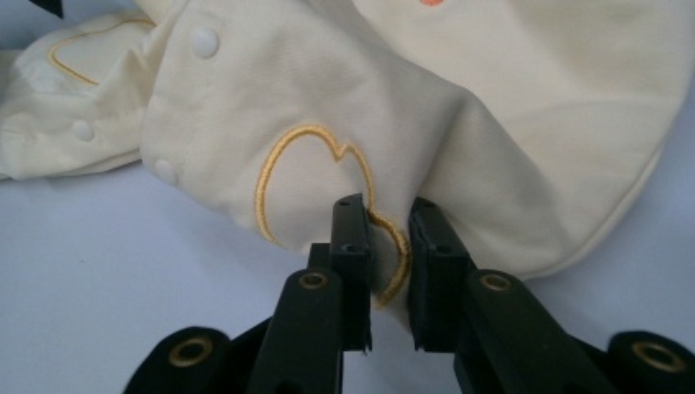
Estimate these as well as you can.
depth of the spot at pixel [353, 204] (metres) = 0.091
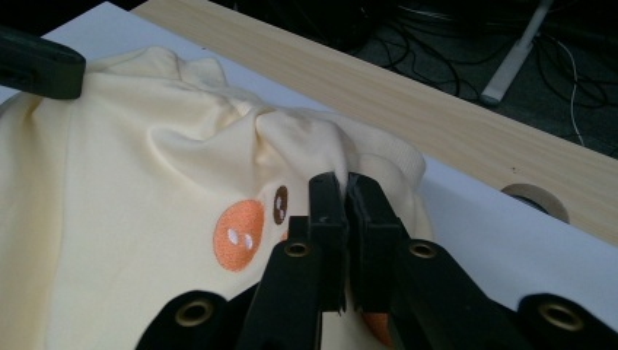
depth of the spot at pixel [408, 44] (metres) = 1.446
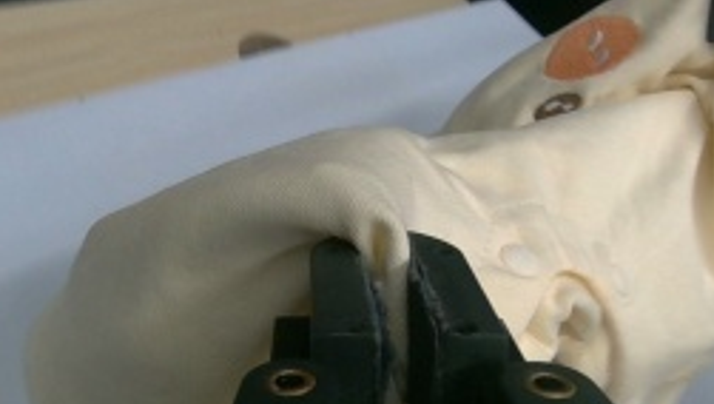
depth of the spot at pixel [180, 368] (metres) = 0.126
